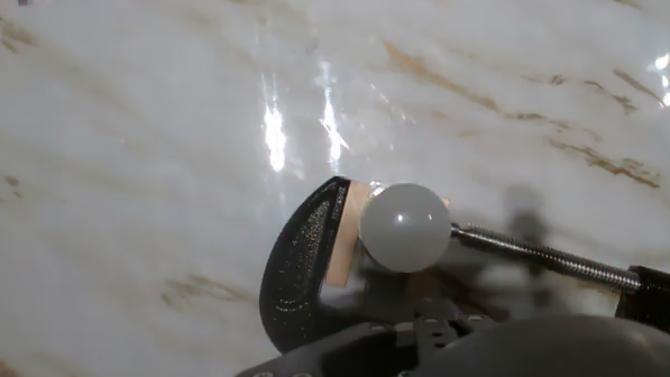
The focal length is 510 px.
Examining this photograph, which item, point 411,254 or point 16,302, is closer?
point 411,254

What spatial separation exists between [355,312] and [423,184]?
108 mm

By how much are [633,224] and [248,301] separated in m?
0.29

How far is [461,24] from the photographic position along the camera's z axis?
1.222 feet

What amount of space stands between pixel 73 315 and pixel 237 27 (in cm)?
24.4

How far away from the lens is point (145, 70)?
37.7 centimetres

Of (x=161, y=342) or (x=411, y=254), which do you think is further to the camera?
(x=161, y=342)

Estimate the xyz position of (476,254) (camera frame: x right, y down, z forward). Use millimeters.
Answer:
(105, 49, 375)

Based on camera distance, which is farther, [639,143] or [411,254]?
[639,143]

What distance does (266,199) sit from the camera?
0.38 metres

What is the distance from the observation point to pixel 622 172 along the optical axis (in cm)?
37.4

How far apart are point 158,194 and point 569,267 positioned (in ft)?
1.00

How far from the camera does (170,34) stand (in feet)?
1.23

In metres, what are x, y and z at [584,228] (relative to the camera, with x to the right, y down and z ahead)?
(0.186, 0.030, 0.375)

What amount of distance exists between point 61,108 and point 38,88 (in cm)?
2.2

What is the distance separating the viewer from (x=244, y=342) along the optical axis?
37.9 centimetres

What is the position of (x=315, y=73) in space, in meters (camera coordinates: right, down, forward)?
(-0.014, -0.085, 0.375)

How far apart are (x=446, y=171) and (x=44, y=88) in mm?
300

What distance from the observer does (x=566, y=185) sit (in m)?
0.37

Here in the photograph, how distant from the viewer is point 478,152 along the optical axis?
0.37 m

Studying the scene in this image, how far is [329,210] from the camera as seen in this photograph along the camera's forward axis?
1.179 ft
